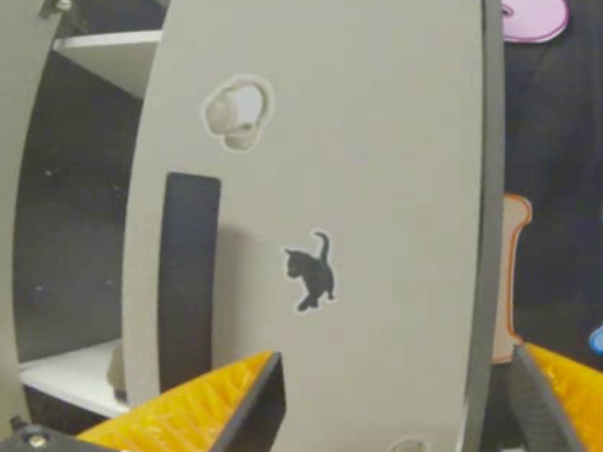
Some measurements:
Question: Is the surface at (94, 25) or is the surface at (320, 56) the farther one from the camera?
(A) the surface at (320, 56)
(B) the surface at (94, 25)
Answer: (B)

Question: is the camera less than 20 cm away from the surface at (62, 393)
(A) Yes
(B) No
Answer: (B)

Question: Of the surface at (363, 105) and the surface at (13, 120), which one is farther from the camera?
(A) the surface at (363, 105)
(B) the surface at (13, 120)
Answer: (B)

